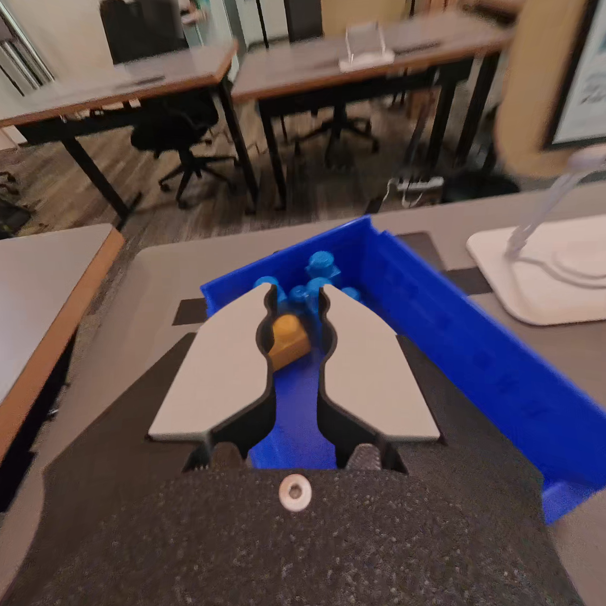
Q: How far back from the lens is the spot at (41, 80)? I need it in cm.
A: 343.1 cm
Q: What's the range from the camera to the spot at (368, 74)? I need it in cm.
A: 116.9 cm
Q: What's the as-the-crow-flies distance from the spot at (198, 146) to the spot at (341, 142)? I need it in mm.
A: 1439 mm
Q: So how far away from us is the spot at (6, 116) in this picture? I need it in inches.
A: 50.8 in
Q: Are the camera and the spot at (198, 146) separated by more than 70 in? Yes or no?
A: Yes
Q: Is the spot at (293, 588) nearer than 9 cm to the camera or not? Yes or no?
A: Yes
